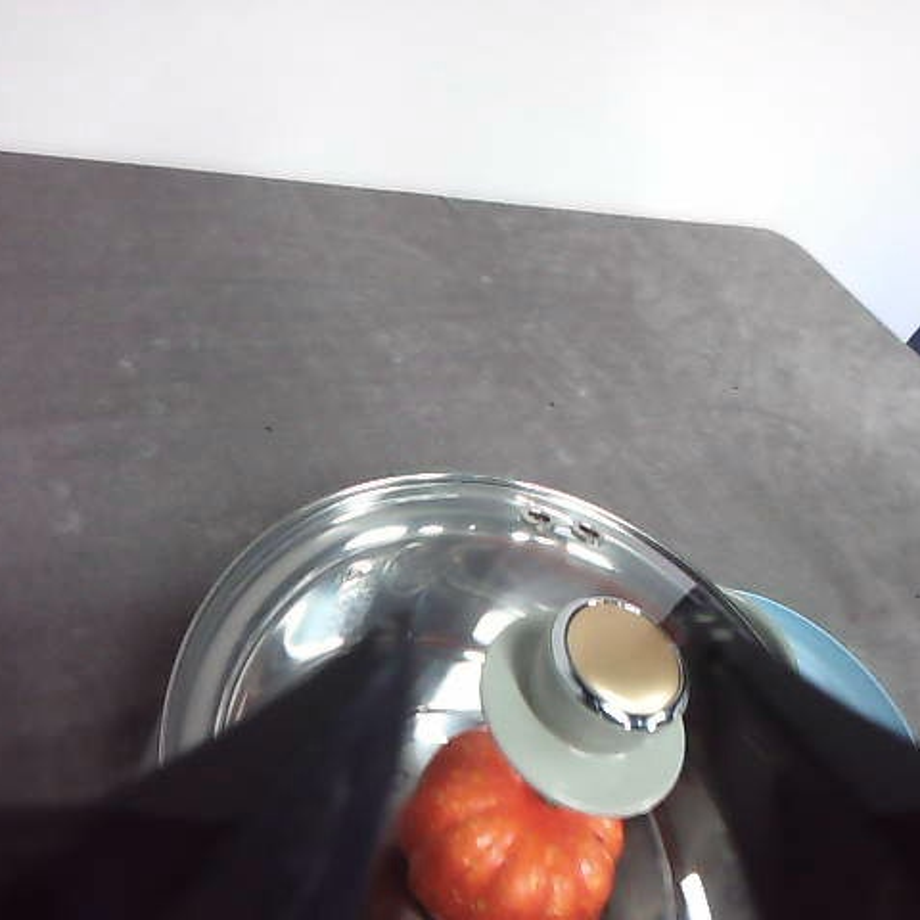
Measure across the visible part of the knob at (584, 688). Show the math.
Real size ≈ 6.0 cm
Edge pixels: (584, 600), (584, 811)
Apparent size = 811 - 600 = 211 px
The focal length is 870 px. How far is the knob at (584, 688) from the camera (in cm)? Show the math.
Depth = focal length * real size / apparent size = 870 * 6.0 / 211 = 24.7 cm
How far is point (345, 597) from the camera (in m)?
0.333
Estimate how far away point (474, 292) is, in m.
0.751
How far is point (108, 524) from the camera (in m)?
0.446
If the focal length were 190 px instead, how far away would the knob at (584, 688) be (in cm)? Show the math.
Depth = focal length * real size / apparent size = 190 * 6.0 / 211 = 5.4 cm
